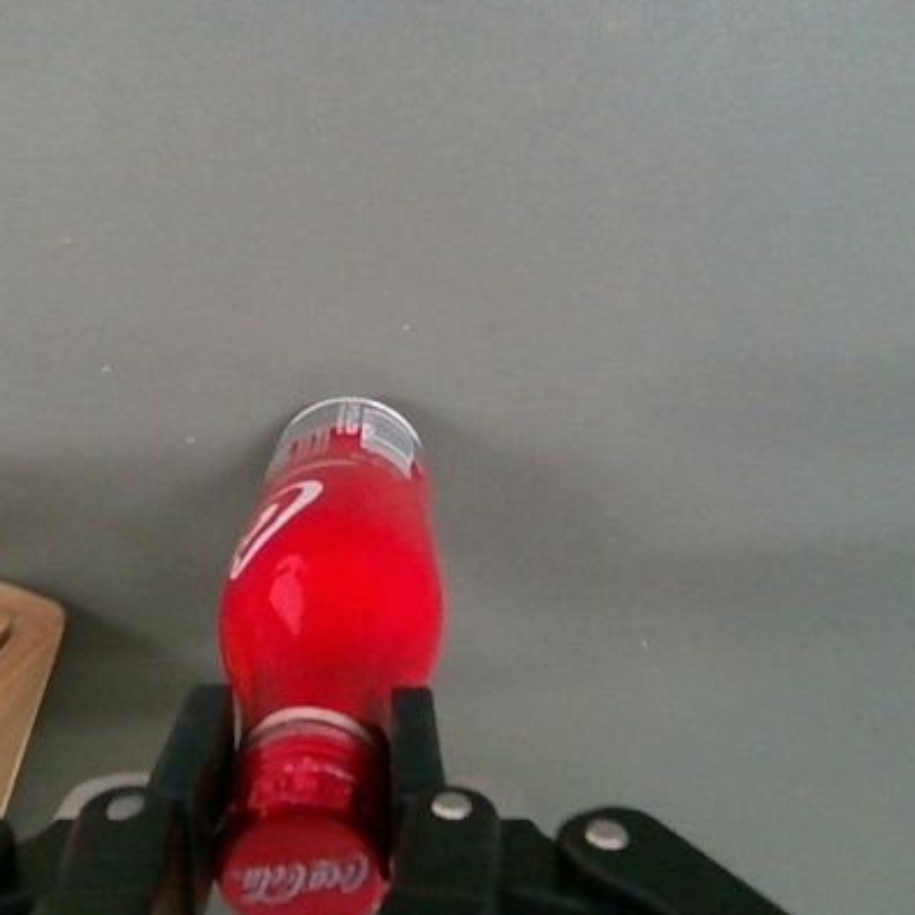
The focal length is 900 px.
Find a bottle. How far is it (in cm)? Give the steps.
Position in the image: (330, 602)
Opposite edges: (225, 667), (430, 669)
Span in the image = sqrt((430 - 225)**2 + (669 - 667)**2) = 205 px
True span ~ 4.2 cm
Distance = focal length * true span / span in the image = 900 * 4.2 / 205 = 18.4 cm
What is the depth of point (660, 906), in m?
0.089
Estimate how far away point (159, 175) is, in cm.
29.4
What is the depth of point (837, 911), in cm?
38.6
